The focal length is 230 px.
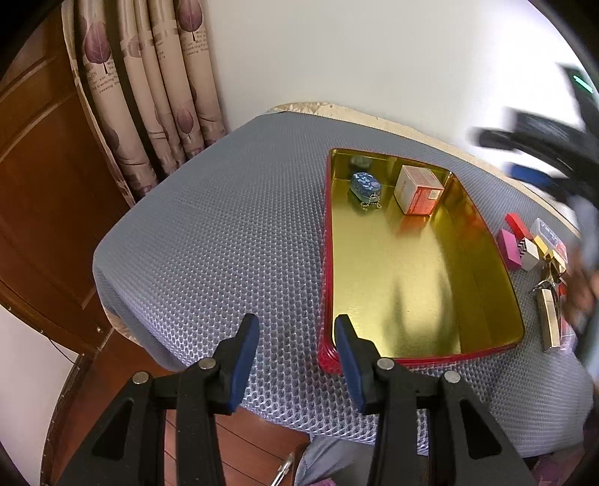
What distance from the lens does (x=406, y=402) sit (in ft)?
0.18

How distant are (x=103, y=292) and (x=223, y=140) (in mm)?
354

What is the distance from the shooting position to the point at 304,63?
43.0cm

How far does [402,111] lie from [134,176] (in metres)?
0.72

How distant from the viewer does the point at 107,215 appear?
51.6 centimetres

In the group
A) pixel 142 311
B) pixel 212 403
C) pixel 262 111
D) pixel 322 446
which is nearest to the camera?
pixel 212 403

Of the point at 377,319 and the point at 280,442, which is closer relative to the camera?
the point at 377,319

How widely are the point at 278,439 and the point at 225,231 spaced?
66.0 centimetres

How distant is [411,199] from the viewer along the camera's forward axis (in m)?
0.24

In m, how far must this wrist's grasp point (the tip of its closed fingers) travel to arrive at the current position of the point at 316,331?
0.06

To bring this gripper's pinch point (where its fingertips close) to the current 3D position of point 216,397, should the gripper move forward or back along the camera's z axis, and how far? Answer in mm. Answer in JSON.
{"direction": "back", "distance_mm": 66}

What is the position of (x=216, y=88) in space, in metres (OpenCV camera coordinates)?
(-0.256, -0.550, 0.582)

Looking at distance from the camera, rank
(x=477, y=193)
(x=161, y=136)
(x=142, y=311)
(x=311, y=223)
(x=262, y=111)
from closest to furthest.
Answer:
1. (x=142, y=311)
2. (x=311, y=223)
3. (x=477, y=193)
4. (x=161, y=136)
5. (x=262, y=111)

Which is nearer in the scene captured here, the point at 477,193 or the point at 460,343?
the point at 460,343

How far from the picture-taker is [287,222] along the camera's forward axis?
9.89 inches

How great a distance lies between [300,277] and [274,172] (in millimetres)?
178

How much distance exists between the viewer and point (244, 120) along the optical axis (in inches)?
25.70

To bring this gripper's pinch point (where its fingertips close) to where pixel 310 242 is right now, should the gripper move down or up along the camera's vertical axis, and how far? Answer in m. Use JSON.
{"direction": "up", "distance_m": 0.048}

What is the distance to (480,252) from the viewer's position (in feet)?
0.62

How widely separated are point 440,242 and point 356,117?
0.38 m

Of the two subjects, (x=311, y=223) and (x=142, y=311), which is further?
(x=311, y=223)

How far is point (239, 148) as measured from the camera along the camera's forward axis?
0.37 m

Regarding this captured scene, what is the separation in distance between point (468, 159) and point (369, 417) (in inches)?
20.66

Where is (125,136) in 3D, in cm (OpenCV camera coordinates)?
(-43.3, -30.7, 41.4)

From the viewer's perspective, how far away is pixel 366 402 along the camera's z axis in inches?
2.44

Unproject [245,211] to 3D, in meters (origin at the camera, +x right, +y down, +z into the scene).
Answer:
(-0.058, -0.052, 0.266)

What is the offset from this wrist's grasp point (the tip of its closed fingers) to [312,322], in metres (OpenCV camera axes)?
(0.016, 0.021, 0.053)
